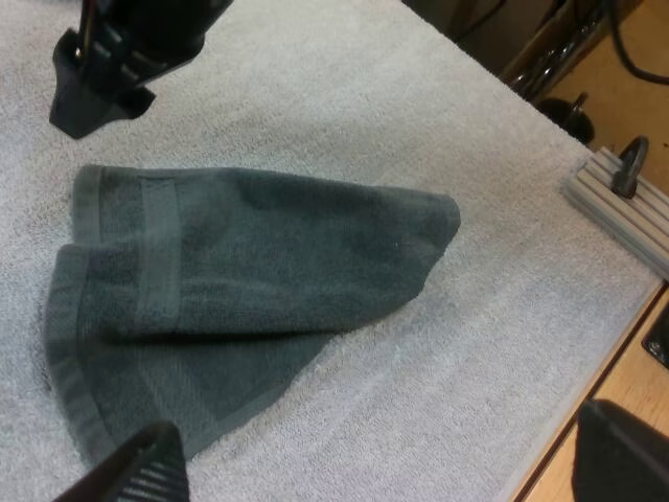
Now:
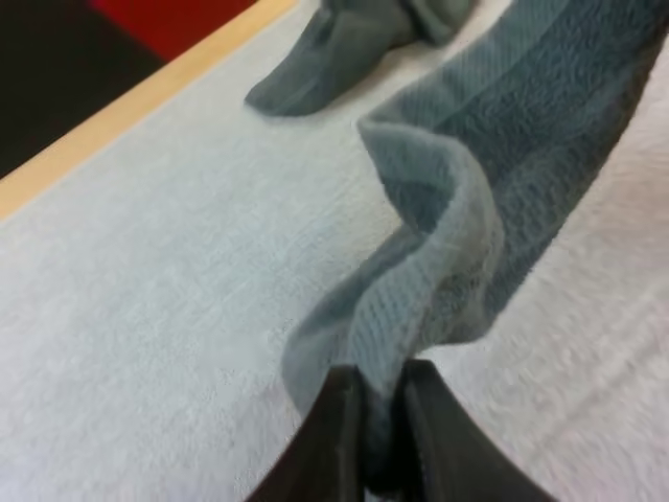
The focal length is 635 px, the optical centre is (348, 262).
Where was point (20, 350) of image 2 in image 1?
out of view
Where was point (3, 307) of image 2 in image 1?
out of view
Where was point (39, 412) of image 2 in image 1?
out of view
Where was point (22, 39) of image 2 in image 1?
out of view
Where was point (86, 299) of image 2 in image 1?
out of view
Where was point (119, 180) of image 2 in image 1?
out of view
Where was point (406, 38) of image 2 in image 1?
out of view
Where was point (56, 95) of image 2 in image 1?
out of view
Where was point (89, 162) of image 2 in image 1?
out of view
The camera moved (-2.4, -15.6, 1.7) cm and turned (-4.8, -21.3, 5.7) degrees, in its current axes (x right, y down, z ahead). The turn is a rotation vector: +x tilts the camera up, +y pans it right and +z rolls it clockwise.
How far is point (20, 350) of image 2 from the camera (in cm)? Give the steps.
Match in image 1: out of view, so can't triangulate
Estimated depth ≈ 48.5 cm
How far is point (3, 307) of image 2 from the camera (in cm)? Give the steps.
Match in image 1: out of view, so can't triangulate
Estimated depth ≈ 50.3 cm
